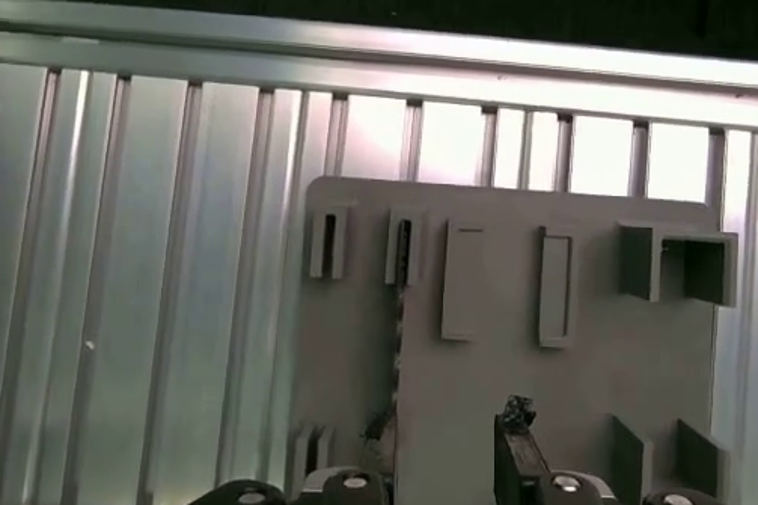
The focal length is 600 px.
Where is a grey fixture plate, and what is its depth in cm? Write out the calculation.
Position in the image: (556, 299)
Opposite edges: (298, 346), (711, 366)
Apparent span = sqrt((711 - 298)^2 + (366 - 346)^2) = 413 px
Actual span ≈ 20.7 cm
Distance from the camera = focal length * actual span / apparent span = 600 * 20.7 / 413 = 30.1 cm
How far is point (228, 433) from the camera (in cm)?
30.5
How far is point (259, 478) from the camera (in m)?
0.304
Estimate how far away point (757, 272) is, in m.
0.305
